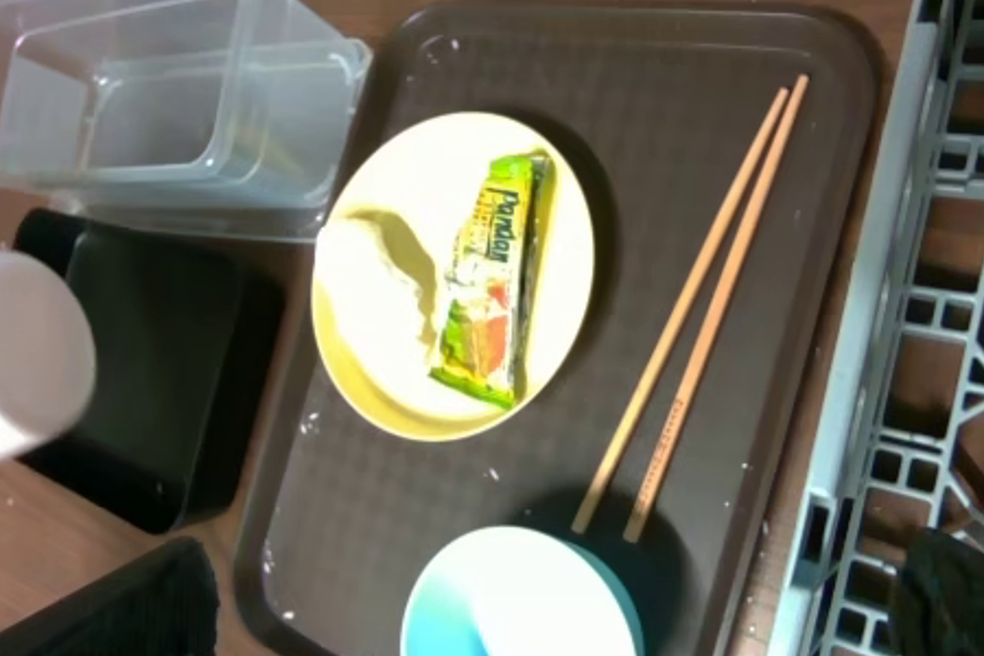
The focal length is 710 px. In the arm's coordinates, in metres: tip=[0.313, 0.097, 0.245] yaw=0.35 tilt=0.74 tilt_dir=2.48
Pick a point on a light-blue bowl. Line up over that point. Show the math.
Light-blue bowl: pixel (521, 624)
Going straight down, the gripper lands at: (789, 509)
Error right in the picture ≈ -0.132 m
Error up in the picture ≈ -0.061 m
Picture right, in the arm's axes = (cos(yaw), sin(yaw)) = (cos(0.35), sin(0.35)) = (0.939, 0.343)
Picture up, in the arm's axes = (-sin(yaw), cos(yaw)) = (-0.343, 0.939)
Move = error right · picture right + error up · picture up = -0.132 · (0.939, 0.343) + (-0.061) · (-0.343, 0.939) = (-0.103, -0.103) m
Target = tip + move = (0.313, 0.097) + (-0.103, -0.103) = (0.210, -0.006) m
Distance to move = √((-0.103)² + (-0.103)²) = 0.146 m
Already lined up (within 0.02 m)? 0.146 ≥ 0.02, so no
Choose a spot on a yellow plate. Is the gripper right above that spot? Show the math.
Yellow plate: pixel (420, 178)
Going straight down, the gripper lands at: (789, 509)
Error right in the picture ≈ -0.202 m
Error up in the picture ≈ 0.188 m
Picture right, in the arm's axes = (cos(yaw), sin(yaw)) = (cos(0.35), sin(0.35)) = (0.939, 0.343)
Picture up, in the arm's axes = (-sin(yaw), cos(yaw)) = (-0.343, 0.939)
Move = error right · picture right + error up · picture up = -0.202 · (0.939, 0.343) + 0.188 · (-0.343, 0.939) = (-0.254, 0.107) m
Target = tip + move = (0.313, 0.097) + (-0.254, 0.107) = (0.059, 0.204) m
Distance to move = √((-0.254)² + 0.107²) = 0.276 m
Lined up (within 0.02 m)? 0.276 ≥ 0.02, so no
